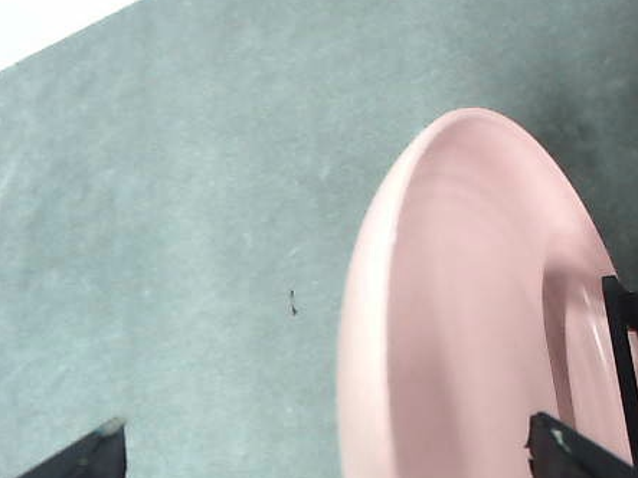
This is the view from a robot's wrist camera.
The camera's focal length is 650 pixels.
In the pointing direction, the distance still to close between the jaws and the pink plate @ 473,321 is 3.7 inches.
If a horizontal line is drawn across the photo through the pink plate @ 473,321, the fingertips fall below it.
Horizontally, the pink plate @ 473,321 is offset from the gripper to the right.
